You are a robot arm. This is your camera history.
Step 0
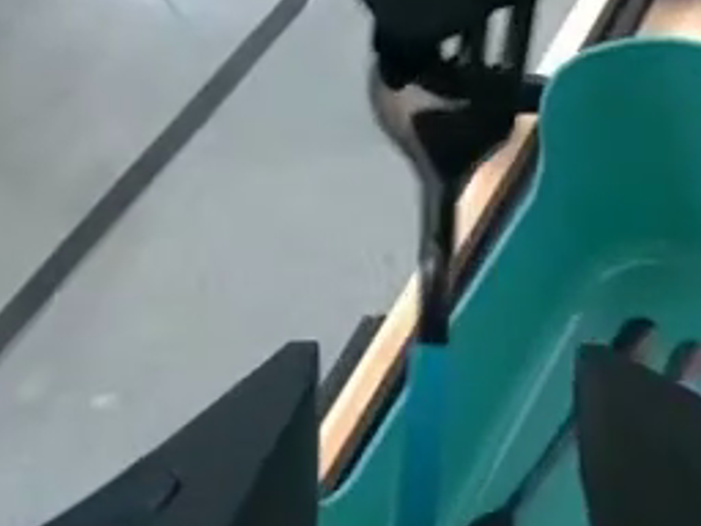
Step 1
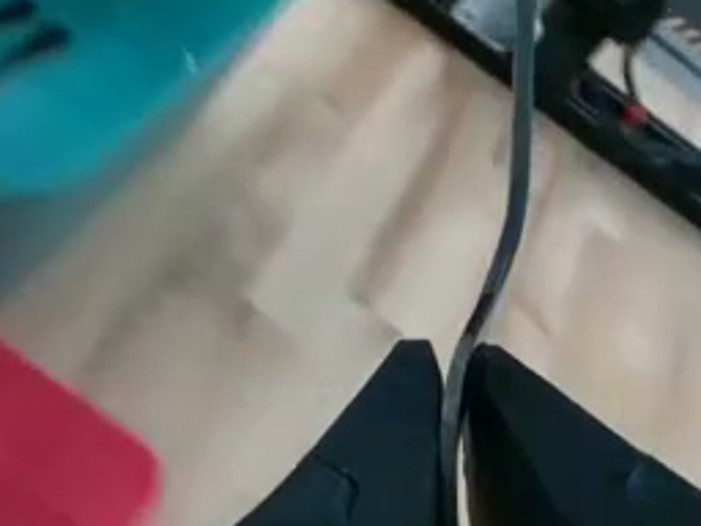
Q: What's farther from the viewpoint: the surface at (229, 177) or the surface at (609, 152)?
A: surface at (609, 152)
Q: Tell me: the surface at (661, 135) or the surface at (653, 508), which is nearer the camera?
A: surface at (653, 508)
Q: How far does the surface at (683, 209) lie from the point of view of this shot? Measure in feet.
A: 2.3
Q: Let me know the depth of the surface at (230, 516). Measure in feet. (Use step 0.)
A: 0.2
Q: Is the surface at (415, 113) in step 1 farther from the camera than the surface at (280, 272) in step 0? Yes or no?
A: no
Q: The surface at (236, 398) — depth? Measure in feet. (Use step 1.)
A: 1.4
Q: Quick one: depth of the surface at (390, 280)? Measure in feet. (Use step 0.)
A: 4.9
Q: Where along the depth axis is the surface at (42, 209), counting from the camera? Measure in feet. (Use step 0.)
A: 5.9
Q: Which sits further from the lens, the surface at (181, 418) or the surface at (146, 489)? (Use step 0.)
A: surface at (181, 418)
